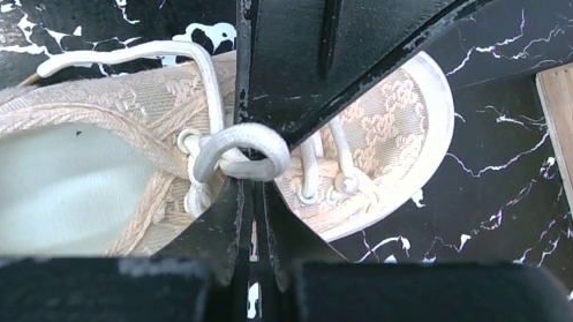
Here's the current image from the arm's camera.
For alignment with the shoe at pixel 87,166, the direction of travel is left.
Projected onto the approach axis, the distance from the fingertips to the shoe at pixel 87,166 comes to 1 centimetre.
